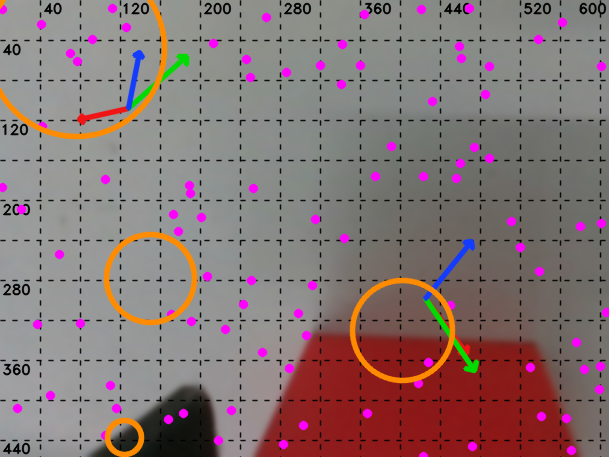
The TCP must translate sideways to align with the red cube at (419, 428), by 0.1 cm right.
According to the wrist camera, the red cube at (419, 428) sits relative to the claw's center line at 0.1 cm up.
